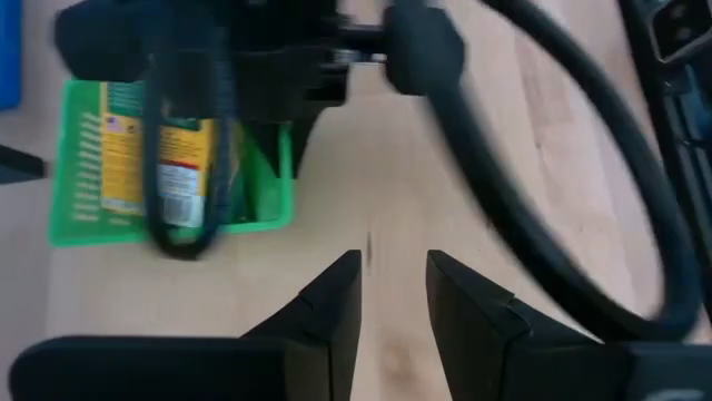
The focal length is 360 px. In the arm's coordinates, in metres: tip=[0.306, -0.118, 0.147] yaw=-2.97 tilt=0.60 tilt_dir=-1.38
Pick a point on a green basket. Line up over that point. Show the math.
Green basket: at (85, 224)
Going straight down, the gripper lands at: (376, 284)
Error right in the picture ≈ -0.178 m
Error up in the picture ≈ 0.033 m
Picture right, in the arm's axes = (cos(yaw), sin(yaw)) = (cos(-2.97), sin(-2.97)) = (-0.985, -0.171)
Picture up, in the arm's axes = (-sin(yaw), cos(yaw)) = (0.171, -0.985)
Move = error right * picture right + error up * picture up = -0.178 * (-0.985, -0.171) + 0.033 * (0.171, -0.985) = (0.181, -0.002) m
New position = tip + move = (0.306, -0.118) + (0.181, -0.002) = (0.487, -0.120) m
Distance to move = sqrt(0.181^2 + (-0.002)^2) = 0.181 m
Already lined up (within 0.02 m)? 0.181 >= 0.02, so no
